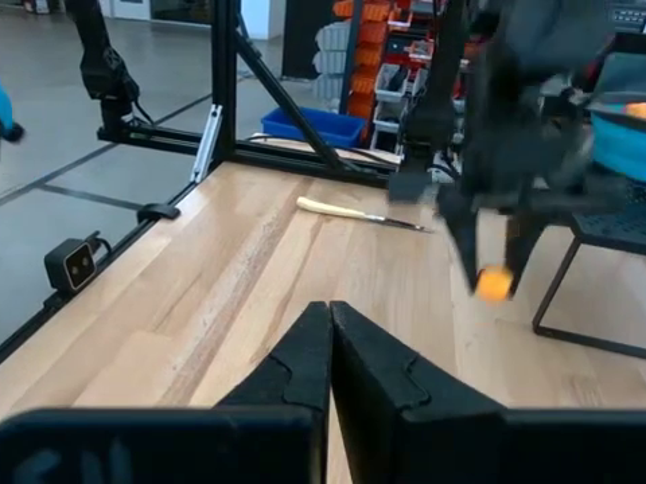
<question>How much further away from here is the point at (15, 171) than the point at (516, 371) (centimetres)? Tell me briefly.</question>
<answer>About 198.5 cm.</answer>
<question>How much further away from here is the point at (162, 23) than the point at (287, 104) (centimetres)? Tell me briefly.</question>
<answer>About 465.3 cm.</answer>
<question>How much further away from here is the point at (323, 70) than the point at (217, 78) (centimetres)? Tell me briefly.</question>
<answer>About 201.8 cm.</answer>
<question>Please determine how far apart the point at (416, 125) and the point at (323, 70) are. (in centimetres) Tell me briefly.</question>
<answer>About 223.2 cm.</answer>
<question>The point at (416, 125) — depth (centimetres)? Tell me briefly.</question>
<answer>73.4 cm or so.</answer>
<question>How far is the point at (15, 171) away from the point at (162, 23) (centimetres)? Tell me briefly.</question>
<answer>They're about 382.4 cm apart.</answer>
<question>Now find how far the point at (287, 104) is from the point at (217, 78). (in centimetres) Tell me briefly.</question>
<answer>13.3 cm</answer>
